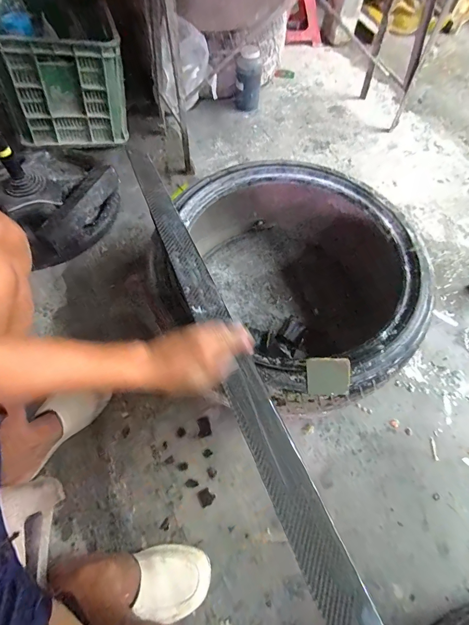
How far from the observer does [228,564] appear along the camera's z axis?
2.012 feet

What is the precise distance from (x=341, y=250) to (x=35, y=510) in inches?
34.65

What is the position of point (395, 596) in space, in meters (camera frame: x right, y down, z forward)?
(0.298, 0.523, 0.601)

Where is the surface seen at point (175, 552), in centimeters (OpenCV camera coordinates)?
(-10.6, 43.3, 58.6)

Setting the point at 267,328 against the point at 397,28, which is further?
the point at 397,28

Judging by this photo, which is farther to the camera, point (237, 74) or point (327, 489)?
point (237, 74)

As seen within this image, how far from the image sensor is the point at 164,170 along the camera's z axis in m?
1.115

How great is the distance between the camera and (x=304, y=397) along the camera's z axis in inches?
21.24

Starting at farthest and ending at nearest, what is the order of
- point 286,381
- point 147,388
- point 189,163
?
point 189,163
point 286,381
point 147,388

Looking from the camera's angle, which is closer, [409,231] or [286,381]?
[286,381]

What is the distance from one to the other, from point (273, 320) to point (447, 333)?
0.454 meters

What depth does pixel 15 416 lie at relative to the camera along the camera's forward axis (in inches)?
21.58

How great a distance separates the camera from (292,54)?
1.500 m

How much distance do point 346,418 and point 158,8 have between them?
1119 mm

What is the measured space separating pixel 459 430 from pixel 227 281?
66.6 centimetres

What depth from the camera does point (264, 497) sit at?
65.9 centimetres

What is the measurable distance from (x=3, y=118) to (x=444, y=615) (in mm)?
1596

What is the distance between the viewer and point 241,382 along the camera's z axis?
19.04 inches

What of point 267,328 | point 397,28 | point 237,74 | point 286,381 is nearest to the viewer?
point 286,381

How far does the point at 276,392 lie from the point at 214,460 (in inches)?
10.11

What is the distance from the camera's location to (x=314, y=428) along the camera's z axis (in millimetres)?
734

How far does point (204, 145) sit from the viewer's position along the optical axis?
118.8cm

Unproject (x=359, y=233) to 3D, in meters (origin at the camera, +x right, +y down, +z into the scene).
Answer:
(0.339, -0.214, 0.883)
